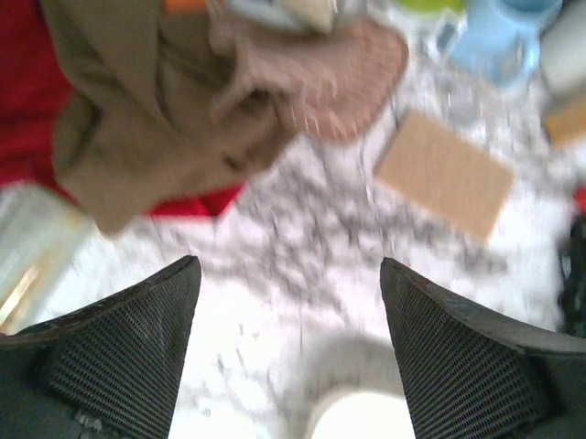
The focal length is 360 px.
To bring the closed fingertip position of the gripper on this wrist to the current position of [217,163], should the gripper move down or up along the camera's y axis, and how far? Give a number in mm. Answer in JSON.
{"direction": "up", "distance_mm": 72}

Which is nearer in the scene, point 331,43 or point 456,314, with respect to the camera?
point 456,314

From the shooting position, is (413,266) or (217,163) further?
(413,266)

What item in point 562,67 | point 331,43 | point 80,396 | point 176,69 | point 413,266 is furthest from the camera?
point 562,67

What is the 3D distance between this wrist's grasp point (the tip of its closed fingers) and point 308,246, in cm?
23.5

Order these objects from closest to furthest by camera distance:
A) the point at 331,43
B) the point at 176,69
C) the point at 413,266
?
the point at 176,69
the point at 331,43
the point at 413,266

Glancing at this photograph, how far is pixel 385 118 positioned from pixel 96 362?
406 millimetres

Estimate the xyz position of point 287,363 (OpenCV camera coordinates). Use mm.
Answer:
(-6, 144, 361)

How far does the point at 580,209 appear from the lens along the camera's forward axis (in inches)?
17.02

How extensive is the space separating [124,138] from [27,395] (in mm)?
284

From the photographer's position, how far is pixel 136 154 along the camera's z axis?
0.983ft

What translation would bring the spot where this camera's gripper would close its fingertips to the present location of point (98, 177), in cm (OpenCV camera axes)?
(-15.0, -5.2, 13.6)

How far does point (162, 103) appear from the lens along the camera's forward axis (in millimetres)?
316

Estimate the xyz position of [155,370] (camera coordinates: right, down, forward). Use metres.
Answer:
(-0.039, 0.043, 0.102)

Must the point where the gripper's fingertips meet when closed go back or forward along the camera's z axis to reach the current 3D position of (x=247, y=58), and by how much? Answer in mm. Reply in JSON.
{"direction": "forward", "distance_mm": 113}

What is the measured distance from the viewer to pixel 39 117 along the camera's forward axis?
0.35 meters

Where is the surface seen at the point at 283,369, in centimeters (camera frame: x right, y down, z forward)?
(-0.9, 14.9, 36.0)

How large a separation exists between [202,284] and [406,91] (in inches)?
12.74

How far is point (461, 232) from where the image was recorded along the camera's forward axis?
1.332 ft

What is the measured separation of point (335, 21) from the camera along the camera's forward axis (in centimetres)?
39.7

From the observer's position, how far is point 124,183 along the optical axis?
298 mm

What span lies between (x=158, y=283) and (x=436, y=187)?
0.36 meters

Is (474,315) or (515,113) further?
(515,113)

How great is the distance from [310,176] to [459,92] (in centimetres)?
21.8

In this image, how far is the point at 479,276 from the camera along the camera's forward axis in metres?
0.40

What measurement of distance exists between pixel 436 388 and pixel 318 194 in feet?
1.02

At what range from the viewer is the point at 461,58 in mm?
420
